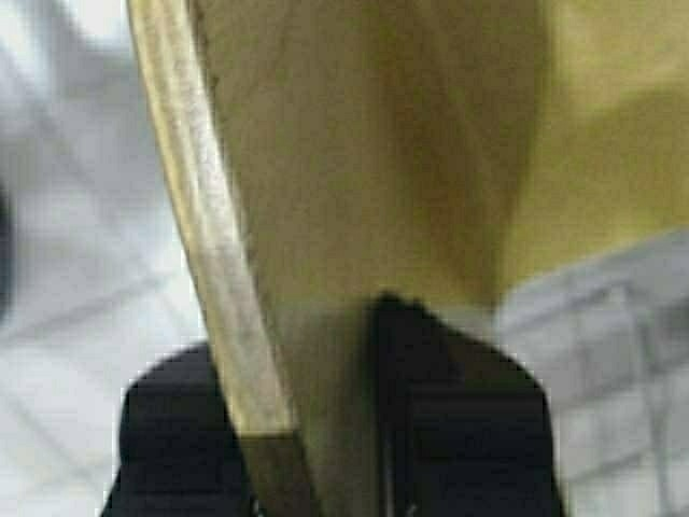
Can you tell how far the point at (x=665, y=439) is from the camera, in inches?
Approximately 50.2 in.
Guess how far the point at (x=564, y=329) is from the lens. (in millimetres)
The camera is 1110 mm from the point at (x=564, y=329).
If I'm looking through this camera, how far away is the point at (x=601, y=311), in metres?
The depth is 1.101 m.
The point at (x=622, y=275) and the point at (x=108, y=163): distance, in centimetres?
Approximately 74.8 cm.
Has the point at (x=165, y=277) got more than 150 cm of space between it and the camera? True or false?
false
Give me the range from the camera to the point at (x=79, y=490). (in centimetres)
Around 117.2 cm.
